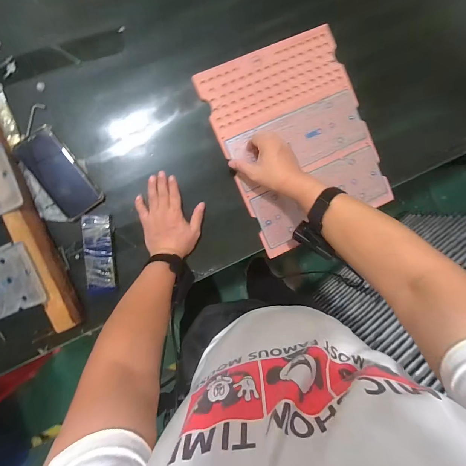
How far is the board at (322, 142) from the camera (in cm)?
54.8
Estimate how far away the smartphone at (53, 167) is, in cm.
49.4
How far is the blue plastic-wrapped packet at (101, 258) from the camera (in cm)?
50.8
